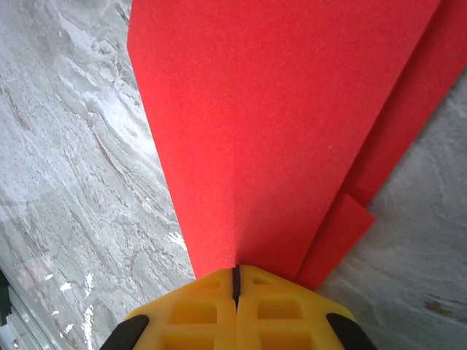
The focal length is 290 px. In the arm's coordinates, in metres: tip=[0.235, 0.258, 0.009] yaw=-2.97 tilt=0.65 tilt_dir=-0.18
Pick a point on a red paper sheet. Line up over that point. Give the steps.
Red paper sheet: at (265, 94)
Going straight down, the gripper lands at: (237, 283)
Error right in the picture ≈ 0.011 m
Error up in the picture ≈ 0.059 m
Picture right, in the arm's axes = (cos(yaw), sin(yaw)) = (cos(-2.97), sin(-2.97)) = (-0.985, -0.171)
Picture up, in the arm's axes = (-sin(yaw), cos(yaw)) = (0.171, -0.985)
Move = error right * picture right + error up * picture up = 0.011 * (-0.985, -0.171) + 0.059 * (0.171, -0.985) = (-0.001, -0.060) m
New position = tip + move = (0.235, 0.258) + (-0.001, -0.060) = (0.234, 0.198) m
Distance to move = sqrt((-0.001)^2 + (-0.060)^2) = 0.060 m
Lined up already (within 0.02 m)? 0.060 >= 0.02, so no
